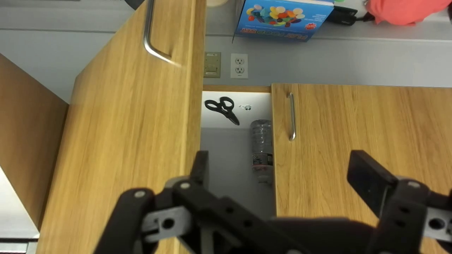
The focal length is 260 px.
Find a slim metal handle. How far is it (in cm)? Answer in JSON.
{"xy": [289, 94], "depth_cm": 58.6}
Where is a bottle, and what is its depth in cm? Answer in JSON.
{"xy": [261, 125], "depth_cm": 79.0}
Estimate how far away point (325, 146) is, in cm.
55.6
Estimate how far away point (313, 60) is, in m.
1.036
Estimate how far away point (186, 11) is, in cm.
26.9
